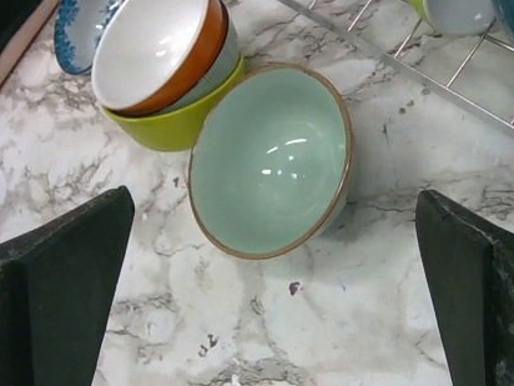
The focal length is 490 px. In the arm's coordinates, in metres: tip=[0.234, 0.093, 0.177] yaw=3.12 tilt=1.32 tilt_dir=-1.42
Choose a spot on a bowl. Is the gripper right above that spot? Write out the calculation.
Bowl: at (270, 165)
Where the gripper would land: (447, 265)
Error right in the picture ≈ -0.113 m
Error up in the picture ≈ 0.080 m
Picture right, in the arm's axes = (cos(yaw), sin(yaw)) = (cos(3.12), sin(3.12)) = (-1.000, 0.022)
Picture up, in the arm's axes = (-sin(yaw), cos(yaw)) = (-0.022, -1.000)
Move = error right × picture right + error up × picture up = -0.113 × (-1.000, 0.022) + 0.080 × (-0.022, -1.000) = (0.111, -0.082) m
Target = tip + move = (0.234, 0.093) + (0.111, -0.082) = (0.345, 0.011) m
Length of the move = √(0.111² + (-0.082)²) = 0.138 m
Lined up (within 0.02 m)? 0.138 ≥ 0.02, so no
